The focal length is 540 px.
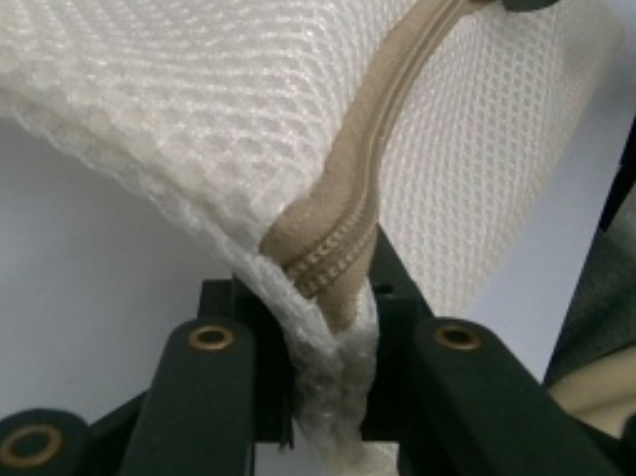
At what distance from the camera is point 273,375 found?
0.260 ft

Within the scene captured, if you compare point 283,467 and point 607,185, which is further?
point 607,185

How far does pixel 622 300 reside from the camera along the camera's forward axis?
0.906 feet

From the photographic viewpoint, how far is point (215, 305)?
0.279ft

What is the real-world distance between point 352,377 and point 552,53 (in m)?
0.164

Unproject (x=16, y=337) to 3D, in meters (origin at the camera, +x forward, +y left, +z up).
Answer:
(0.104, 0.061, -0.020)

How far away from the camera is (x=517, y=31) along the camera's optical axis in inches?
7.32

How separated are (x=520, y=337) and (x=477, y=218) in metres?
0.035

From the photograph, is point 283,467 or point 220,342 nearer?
point 220,342

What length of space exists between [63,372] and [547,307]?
135 mm

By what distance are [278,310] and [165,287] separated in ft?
0.158

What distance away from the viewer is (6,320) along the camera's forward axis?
0.104 m

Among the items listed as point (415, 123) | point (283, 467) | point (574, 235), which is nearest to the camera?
point (283, 467)

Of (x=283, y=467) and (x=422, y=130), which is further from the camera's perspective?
(x=422, y=130)

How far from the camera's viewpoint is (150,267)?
0.373 feet

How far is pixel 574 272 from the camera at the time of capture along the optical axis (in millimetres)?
184

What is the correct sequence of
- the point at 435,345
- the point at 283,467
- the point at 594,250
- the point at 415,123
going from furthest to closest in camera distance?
the point at 594,250, the point at 415,123, the point at 283,467, the point at 435,345

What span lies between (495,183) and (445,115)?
0.083 ft

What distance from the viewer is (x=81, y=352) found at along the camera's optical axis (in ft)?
0.357

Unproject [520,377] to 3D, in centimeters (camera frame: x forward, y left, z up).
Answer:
(6.5, -2.2, -1.6)

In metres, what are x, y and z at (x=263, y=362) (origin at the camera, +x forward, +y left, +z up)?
(0.079, 0.008, -0.018)

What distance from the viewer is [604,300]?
0.271m

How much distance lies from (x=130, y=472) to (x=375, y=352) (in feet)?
0.124
